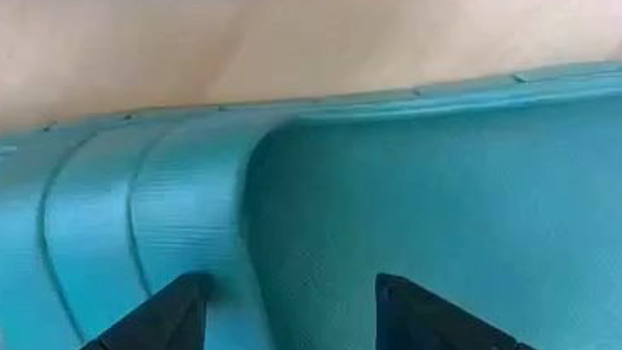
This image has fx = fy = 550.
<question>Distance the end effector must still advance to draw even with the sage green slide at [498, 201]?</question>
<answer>approximately 0.055 meters</answer>
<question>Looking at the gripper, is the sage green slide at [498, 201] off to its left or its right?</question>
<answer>right</answer>
